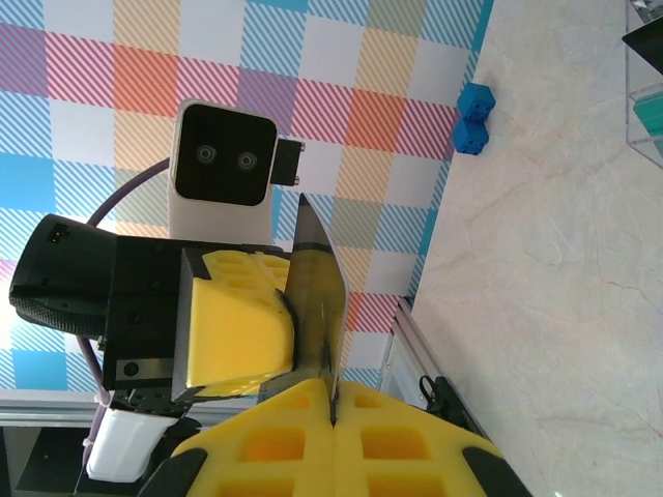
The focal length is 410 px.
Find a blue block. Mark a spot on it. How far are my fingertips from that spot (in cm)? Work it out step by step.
Where the fingertips would meet: at (333, 403), depth ~ 9.3 cm
Blue block: at (474, 103), depth ~ 52.6 cm
Forward = object depth - fingertip depth = 52.6 - 9.3 = 43.3 cm
Right of the fingertips ~ 19.1 cm
Down from the fingertips ~ -22.6 cm
Total distance = sqrt(forward**2 + right**2 + down**2) = sqrt(43.3**2 + 19.1**2 + (-22.6)**2) = 52.4 cm
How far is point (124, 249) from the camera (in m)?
0.164
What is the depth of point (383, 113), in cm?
65.2
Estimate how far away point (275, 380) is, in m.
0.127
